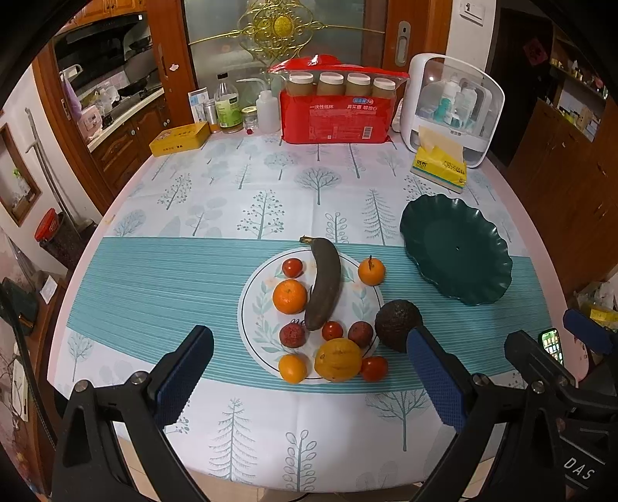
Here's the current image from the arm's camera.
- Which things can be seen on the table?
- The table holds a round patterned plate with various fruits and vegetables, a green dish, yellow boxes, a red package, bottles, a white case with a clear front and a phone.
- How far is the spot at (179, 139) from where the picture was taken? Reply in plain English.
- The spot at (179, 139) has a depth from the camera of 54.5 cm.
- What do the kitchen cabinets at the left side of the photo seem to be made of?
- Brown wood
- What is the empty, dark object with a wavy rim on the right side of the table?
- It is a dark green scalloped dish.
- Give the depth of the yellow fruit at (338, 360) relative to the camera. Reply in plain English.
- The camera sees the yellow fruit at (338, 360) at a depth of 23.7 cm.
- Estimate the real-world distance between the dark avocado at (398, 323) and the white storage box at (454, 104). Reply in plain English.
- Measured in 3D, the distance from the dark avocado at (398, 323) to the white storage box at (454, 104) is 57.6 cm.
